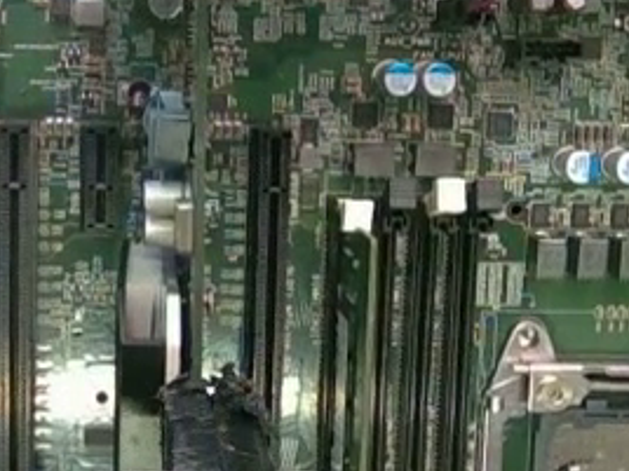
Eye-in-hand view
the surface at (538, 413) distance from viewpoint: 252mm
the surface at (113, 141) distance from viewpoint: 216mm
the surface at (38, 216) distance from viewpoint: 219mm
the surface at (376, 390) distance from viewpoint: 243mm
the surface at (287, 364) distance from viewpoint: 238mm
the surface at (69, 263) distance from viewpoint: 223mm
